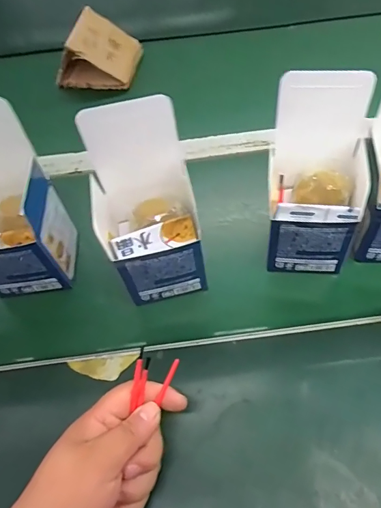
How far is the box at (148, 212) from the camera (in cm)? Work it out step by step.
Opposite edges: (121, 101), (161, 300)
True size ≈ 19.6 cm
Apparent size = √((161 - 121)² + (300 - 101)²) = 203 px
Focal length ≈ 400 px
Depth = focal length · true size / apparent size = 400 · 19.6 / 203 = 38.6 cm
